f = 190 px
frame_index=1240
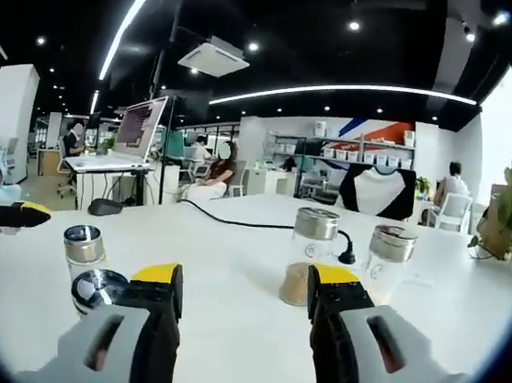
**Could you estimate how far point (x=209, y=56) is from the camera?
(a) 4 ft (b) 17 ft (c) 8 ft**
c

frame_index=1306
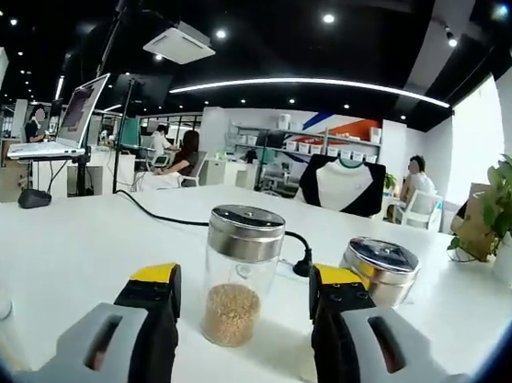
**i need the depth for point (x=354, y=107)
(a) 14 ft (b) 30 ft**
a

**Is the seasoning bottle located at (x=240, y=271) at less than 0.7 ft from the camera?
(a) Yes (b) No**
a

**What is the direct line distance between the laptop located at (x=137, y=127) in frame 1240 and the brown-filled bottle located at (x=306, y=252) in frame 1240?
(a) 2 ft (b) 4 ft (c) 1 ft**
a

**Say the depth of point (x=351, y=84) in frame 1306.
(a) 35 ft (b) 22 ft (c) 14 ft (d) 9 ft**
d

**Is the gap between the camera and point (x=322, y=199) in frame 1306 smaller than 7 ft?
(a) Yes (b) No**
a

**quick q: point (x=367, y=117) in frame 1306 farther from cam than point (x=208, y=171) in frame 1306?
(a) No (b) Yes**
b

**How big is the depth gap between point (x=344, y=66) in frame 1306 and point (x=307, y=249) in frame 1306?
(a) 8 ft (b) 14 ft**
a

